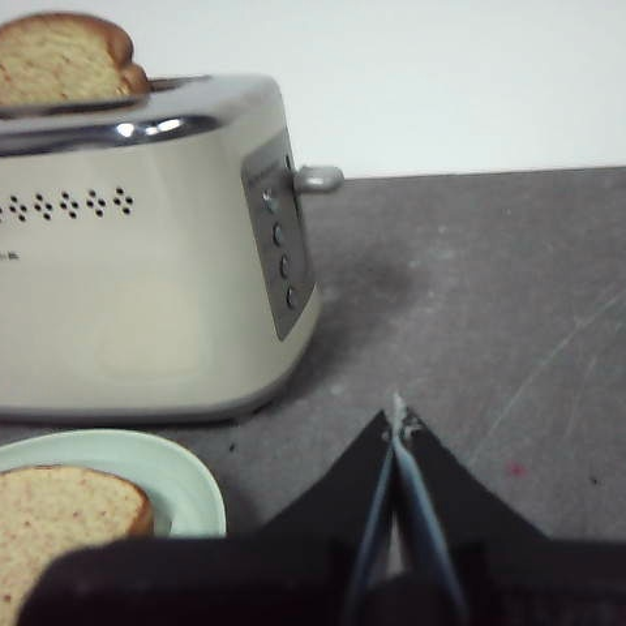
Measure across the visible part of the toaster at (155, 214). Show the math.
Actual size ≈ 20.8 cm
Edges: (155, 78), (155, 421)
Size in pixels = 421 - 78 = 343 px
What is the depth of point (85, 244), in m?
0.285
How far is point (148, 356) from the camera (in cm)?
31.8
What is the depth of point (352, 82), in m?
0.708
